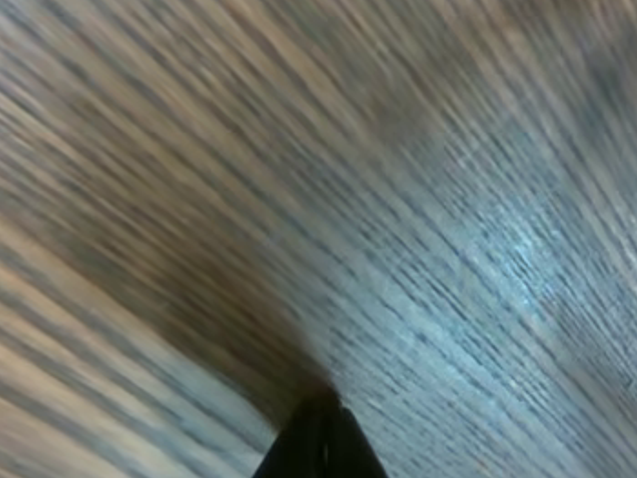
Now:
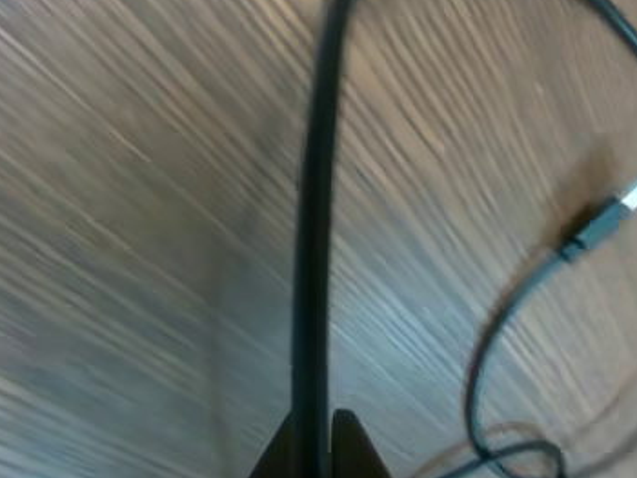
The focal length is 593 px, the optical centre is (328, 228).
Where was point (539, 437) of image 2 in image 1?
out of view
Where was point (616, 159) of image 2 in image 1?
out of view
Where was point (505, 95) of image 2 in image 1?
out of view
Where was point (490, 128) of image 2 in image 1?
out of view
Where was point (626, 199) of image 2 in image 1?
out of view
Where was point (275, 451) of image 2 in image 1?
on the gripper
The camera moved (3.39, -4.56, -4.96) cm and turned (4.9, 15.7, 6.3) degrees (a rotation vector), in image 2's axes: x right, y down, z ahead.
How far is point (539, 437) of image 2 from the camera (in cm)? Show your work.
Match in image 1: out of view, so can't triangulate
Estimated depth ≈ 22.0 cm
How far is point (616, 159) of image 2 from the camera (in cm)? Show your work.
Match in image 1: out of view, so can't triangulate
Estimated depth ≈ 18.1 cm
